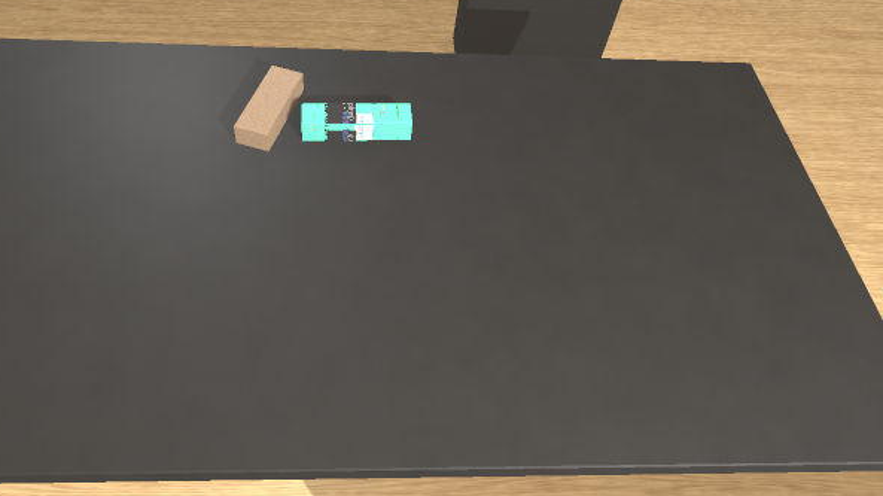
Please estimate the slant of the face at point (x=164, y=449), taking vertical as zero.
90°.

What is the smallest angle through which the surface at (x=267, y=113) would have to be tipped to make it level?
1°.

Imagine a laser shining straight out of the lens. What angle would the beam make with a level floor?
55°.

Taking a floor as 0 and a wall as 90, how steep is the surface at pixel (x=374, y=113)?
0°.

